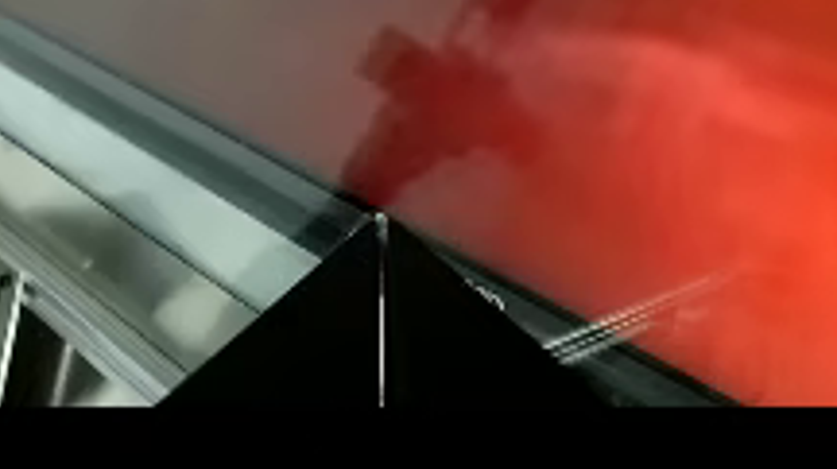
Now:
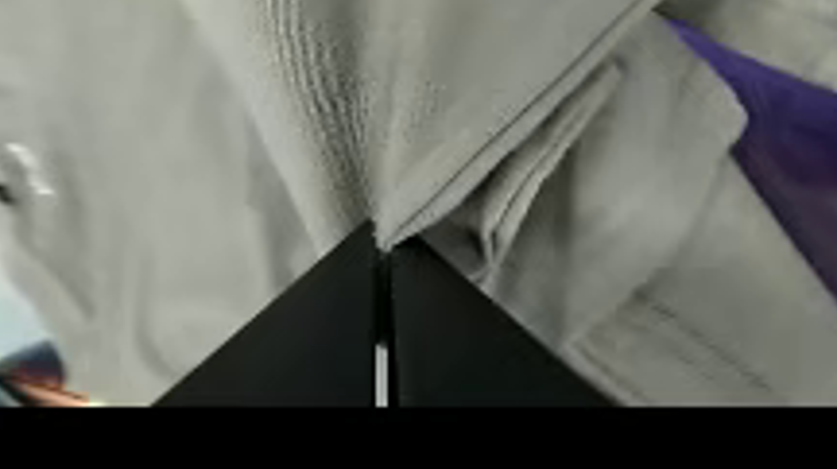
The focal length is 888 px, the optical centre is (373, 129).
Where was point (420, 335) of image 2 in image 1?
on the gripper
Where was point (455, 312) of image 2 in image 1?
on the gripper
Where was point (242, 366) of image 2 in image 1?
on the gripper
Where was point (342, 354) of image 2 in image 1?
on the gripper
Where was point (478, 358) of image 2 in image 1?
on the gripper
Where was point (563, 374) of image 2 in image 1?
on the gripper
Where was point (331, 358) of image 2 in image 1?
on the gripper
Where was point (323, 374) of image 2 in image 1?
on the gripper
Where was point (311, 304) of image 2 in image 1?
on the gripper
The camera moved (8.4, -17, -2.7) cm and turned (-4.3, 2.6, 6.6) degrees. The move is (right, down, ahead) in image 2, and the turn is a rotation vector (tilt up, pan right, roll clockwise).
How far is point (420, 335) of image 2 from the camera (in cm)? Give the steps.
Same point in image 1: it moves with the camera, so can't triangulate
Estimated depth ≈ 14.4 cm
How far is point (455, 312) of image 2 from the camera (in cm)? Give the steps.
Same point in image 1: it moves with the camera, so can't triangulate
Estimated depth ≈ 14.9 cm
